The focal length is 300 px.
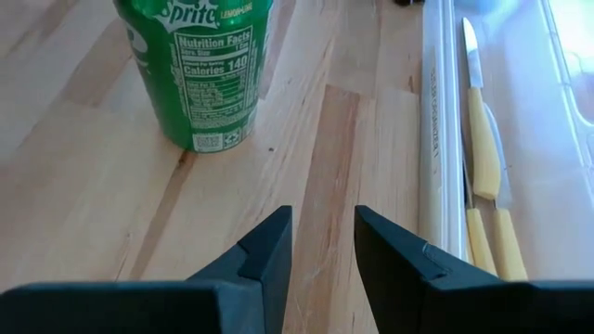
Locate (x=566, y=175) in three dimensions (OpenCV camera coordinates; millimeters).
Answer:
(195, 6, 215)

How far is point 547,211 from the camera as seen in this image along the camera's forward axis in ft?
0.73

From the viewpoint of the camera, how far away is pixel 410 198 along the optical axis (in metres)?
0.22

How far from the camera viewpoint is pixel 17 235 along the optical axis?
0.526ft

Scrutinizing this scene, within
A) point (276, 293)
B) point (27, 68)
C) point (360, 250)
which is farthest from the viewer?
point (27, 68)

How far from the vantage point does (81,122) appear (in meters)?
0.19

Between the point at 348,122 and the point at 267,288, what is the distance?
0.20m

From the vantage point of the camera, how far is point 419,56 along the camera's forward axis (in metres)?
0.29

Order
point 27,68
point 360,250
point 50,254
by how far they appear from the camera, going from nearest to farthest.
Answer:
point 360,250
point 50,254
point 27,68

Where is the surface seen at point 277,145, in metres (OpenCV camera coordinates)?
(-0.014, -0.016, 0.218)

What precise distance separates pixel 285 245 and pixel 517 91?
30.7 centimetres

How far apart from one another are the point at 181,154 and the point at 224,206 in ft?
0.15

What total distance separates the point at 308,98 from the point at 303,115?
0.02 m

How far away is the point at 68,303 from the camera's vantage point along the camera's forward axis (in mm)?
34

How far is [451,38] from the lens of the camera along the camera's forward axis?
0.23 metres

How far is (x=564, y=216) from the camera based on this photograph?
0.21m

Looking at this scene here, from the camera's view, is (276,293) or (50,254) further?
(50,254)

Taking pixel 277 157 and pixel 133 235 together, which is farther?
pixel 277 157

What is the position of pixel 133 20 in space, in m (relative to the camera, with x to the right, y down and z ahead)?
(-0.061, -0.054, 0.111)

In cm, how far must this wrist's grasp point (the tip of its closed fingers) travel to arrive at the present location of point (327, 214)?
9.7

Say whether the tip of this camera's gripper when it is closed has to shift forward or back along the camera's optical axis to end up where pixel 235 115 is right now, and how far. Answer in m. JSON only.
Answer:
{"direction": "forward", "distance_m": 0.057}

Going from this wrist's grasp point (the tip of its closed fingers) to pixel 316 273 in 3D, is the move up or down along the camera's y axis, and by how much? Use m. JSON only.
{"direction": "down", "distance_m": 0.047}

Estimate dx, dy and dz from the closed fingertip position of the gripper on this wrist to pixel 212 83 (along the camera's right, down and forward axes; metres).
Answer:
(-0.048, -0.056, 0.025)

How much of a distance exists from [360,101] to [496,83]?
15.1 cm

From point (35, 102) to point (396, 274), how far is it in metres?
0.24

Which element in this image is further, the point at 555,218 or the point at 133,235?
the point at 555,218

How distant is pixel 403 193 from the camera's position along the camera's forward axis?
8.83 inches
